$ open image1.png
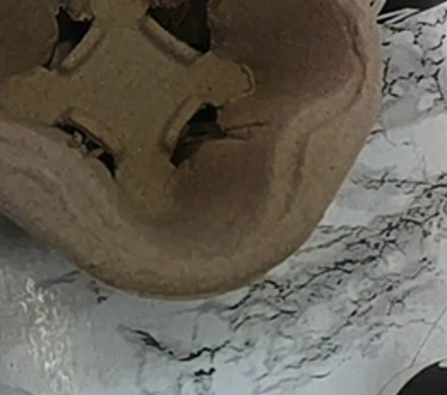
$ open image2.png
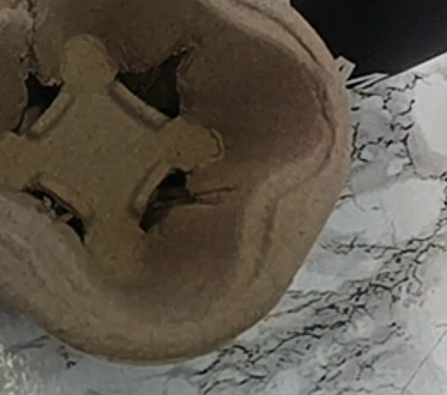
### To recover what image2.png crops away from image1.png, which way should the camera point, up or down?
Down.

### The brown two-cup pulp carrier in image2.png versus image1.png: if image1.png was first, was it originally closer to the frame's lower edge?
No.

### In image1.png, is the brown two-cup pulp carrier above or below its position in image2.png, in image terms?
Above.

